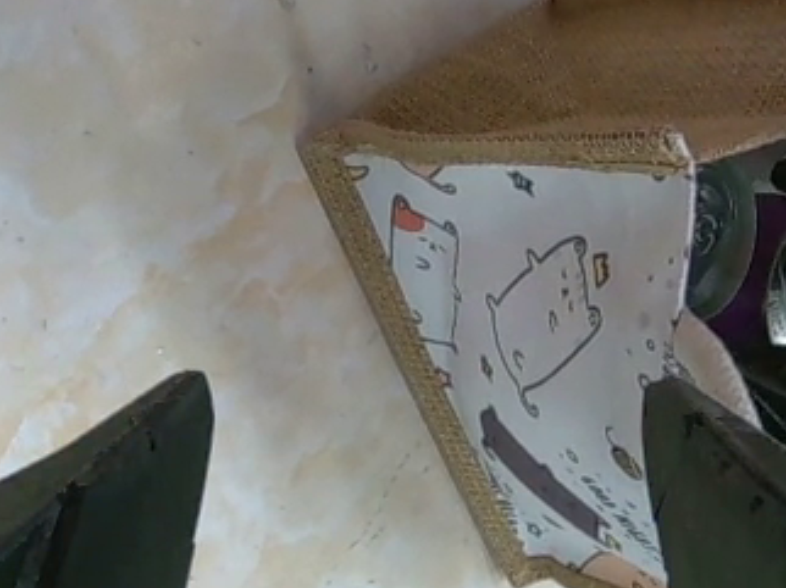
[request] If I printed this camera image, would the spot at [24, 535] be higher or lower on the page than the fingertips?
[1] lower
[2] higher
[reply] [1] lower
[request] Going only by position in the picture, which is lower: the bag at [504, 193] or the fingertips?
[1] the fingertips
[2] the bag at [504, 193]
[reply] [1] the fingertips
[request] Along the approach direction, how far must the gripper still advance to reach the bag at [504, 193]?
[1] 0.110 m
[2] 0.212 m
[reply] [1] 0.110 m
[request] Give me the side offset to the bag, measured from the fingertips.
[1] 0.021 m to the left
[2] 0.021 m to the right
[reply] [2] 0.021 m to the right
